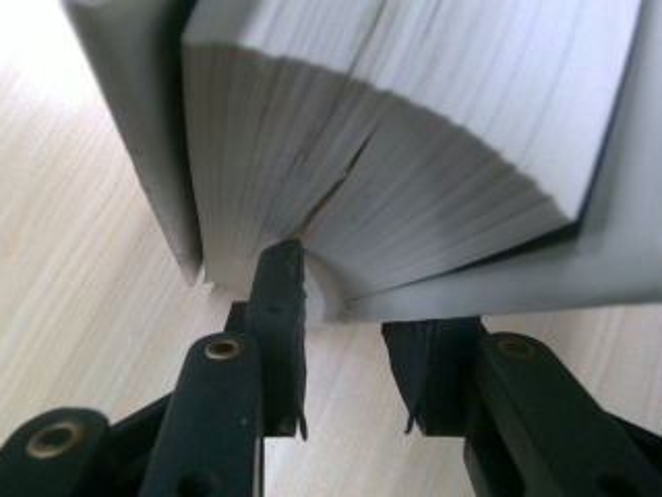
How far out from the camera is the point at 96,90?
29.4cm

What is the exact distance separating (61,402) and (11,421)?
0.031 metres

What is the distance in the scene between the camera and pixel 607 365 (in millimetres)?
213

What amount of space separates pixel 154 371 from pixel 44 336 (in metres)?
0.072

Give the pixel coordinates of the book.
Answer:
(402,133)

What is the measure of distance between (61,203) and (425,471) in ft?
0.845

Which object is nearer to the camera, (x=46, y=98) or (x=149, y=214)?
(x=149, y=214)

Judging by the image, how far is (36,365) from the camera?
24.3 centimetres

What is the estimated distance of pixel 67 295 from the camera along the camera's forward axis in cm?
25.3

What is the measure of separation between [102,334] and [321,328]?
124 millimetres

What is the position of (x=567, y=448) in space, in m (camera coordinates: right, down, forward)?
(0.028, 0.024, 0.054)

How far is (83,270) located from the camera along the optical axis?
0.257m

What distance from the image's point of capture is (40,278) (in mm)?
258

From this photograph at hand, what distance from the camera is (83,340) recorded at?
244 mm

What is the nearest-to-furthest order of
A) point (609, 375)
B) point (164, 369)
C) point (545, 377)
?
point (545, 377)
point (609, 375)
point (164, 369)

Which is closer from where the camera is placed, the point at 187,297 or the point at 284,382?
the point at 284,382

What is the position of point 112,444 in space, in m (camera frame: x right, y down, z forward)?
(-0.030, 0.027, 0.059)

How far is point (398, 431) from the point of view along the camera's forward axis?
0.704 feet
